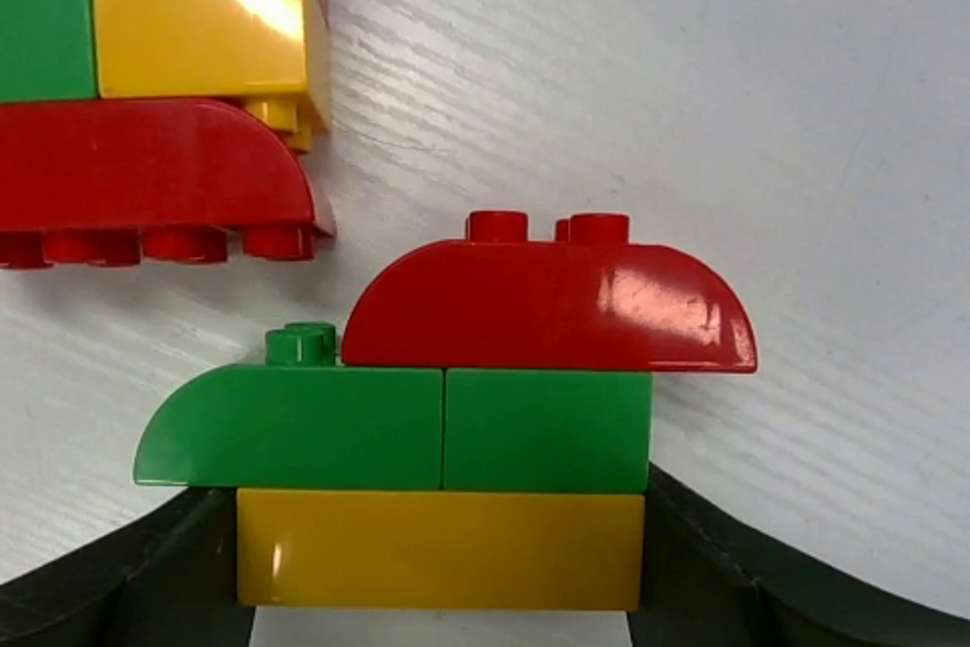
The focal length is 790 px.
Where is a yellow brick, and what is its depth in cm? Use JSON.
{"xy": [340, 549], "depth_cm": 12.1}
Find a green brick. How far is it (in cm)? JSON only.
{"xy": [523, 428], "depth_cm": 11.9}
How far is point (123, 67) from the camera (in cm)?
11.6
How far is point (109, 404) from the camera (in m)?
0.151
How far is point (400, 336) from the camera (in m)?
0.118
